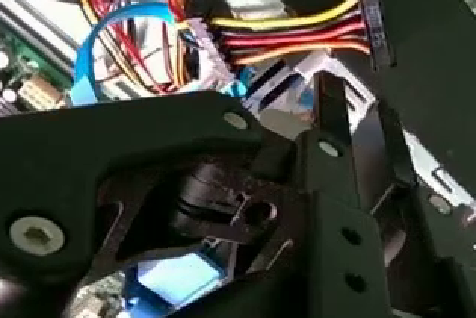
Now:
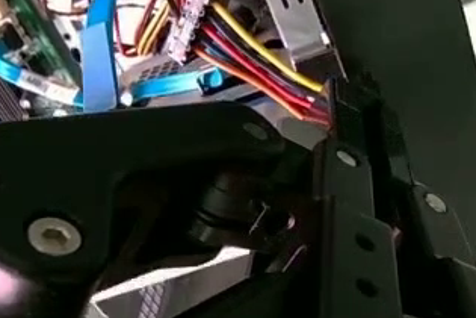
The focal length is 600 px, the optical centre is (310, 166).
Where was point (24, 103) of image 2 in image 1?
hidden
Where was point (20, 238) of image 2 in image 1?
on the gripper
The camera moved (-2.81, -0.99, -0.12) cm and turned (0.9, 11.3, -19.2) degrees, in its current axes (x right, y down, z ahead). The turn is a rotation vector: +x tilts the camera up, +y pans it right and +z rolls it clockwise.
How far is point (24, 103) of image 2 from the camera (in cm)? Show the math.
In image 1: hidden, so can't triangulate
Estimated depth ≈ 32.8 cm
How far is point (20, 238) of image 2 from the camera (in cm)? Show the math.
In image 1: it moves with the camera, so can't triangulate
Estimated depth ≈ 7.1 cm
